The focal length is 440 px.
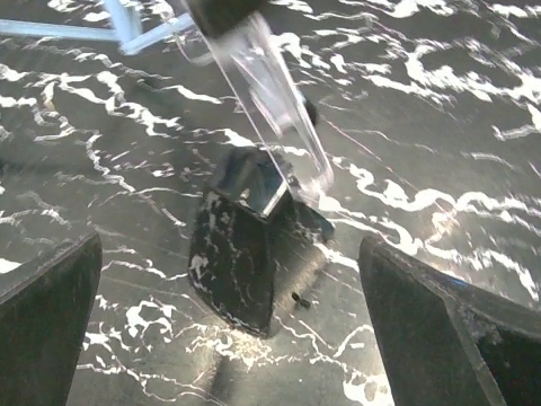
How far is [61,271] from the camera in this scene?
0.113m

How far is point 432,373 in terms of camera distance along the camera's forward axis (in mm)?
99

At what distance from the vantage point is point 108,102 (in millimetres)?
452

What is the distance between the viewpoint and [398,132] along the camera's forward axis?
437 mm

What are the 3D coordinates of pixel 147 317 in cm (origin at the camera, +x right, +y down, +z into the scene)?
(-10.7, 9.9, 37.8)

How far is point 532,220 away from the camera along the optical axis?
40.8 cm

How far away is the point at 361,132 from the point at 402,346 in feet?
1.125

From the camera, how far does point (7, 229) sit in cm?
40.5

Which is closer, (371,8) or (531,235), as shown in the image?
(531,235)

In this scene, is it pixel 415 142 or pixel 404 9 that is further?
pixel 404 9

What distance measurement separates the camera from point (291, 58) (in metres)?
0.468

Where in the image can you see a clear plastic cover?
(272,100)

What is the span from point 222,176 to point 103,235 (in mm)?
236

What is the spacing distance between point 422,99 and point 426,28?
0.090m

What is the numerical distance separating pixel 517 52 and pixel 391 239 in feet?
0.810

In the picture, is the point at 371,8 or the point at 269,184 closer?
the point at 269,184

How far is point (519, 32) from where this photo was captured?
18.76 inches

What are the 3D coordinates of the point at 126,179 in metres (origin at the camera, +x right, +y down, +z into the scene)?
(-0.140, -0.023, 0.422)
